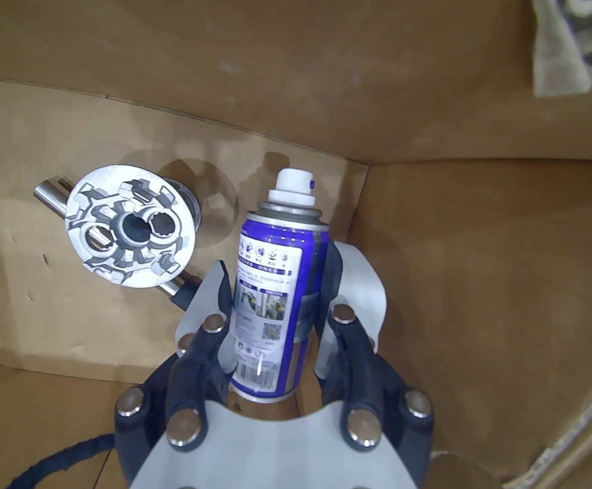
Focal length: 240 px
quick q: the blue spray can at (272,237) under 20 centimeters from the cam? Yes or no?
yes
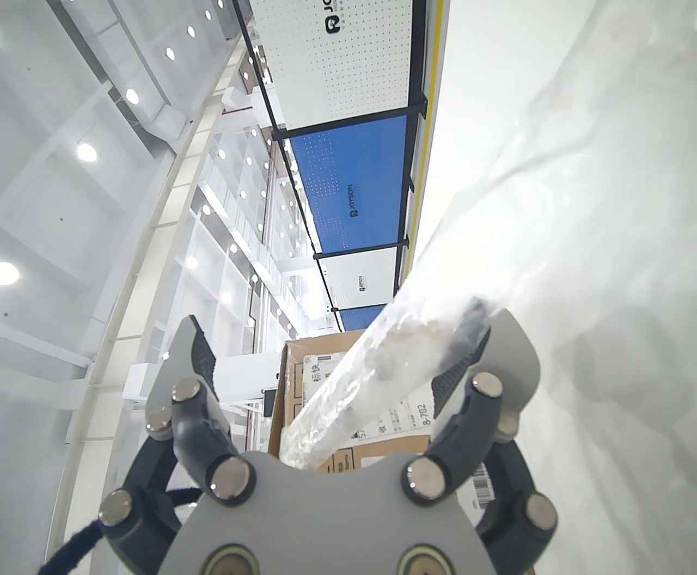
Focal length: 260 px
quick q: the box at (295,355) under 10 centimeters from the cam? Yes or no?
no
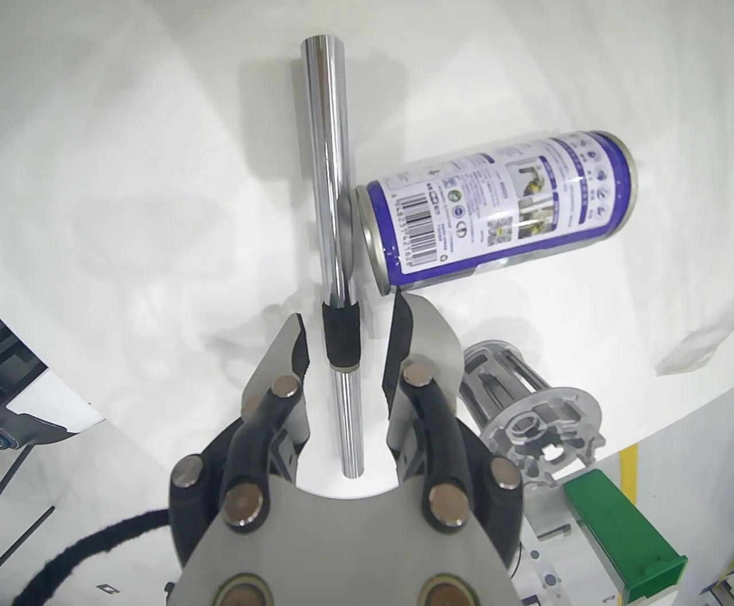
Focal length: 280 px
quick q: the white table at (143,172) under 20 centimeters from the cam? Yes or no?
yes
